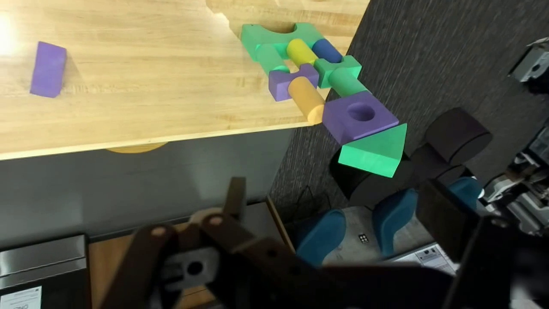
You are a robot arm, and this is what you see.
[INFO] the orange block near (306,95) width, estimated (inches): 1.4
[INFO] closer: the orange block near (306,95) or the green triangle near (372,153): green triangle
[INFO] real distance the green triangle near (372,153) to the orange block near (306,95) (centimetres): 14.1
